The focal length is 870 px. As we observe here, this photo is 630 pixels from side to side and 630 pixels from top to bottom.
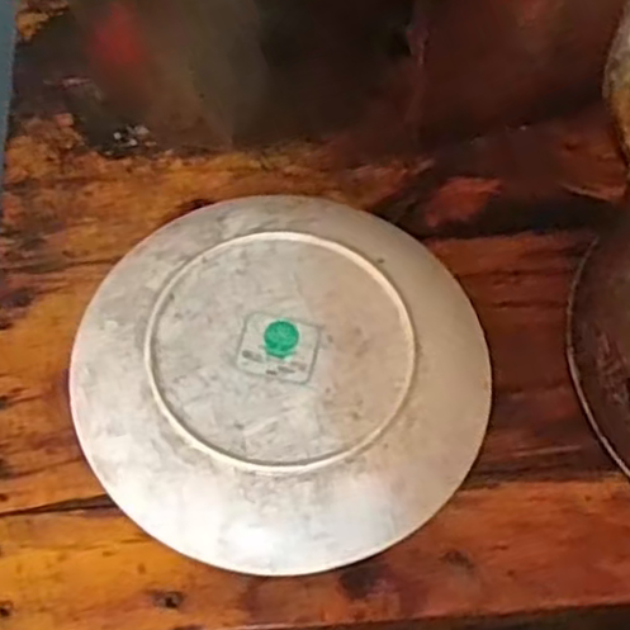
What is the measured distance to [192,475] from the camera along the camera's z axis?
1.240 ft

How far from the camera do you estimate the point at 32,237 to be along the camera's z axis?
509 mm

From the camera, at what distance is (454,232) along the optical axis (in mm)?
517

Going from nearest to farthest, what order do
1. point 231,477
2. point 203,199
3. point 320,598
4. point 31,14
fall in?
point 231,477, point 320,598, point 203,199, point 31,14

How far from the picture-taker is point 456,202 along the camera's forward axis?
0.529 meters

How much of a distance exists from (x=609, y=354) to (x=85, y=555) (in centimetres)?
27.1

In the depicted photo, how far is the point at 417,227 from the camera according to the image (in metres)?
0.517

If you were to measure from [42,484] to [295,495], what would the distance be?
147 millimetres

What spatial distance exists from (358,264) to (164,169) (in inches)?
6.58

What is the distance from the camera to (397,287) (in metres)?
0.426

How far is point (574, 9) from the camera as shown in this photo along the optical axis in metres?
0.488

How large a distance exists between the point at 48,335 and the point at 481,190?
0.268 metres

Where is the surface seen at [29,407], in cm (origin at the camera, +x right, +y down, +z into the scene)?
(-15.2, 4.9, 46.2)

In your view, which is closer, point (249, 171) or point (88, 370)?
point (88, 370)

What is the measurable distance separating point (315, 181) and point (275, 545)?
239 mm

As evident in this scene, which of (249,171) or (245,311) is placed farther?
(249,171)

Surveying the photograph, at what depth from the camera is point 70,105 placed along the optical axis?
1.887ft

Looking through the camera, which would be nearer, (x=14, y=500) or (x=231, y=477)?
(x=231, y=477)

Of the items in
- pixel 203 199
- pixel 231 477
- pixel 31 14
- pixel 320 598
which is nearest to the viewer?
pixel 231 477

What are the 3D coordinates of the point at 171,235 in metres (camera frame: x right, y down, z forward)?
(-0.074, -0.041, 0.447)

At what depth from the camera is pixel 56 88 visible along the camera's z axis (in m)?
0.575

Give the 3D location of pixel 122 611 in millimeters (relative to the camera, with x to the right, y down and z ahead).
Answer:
(-92, 141, 419)

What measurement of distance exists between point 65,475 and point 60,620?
6.9cm
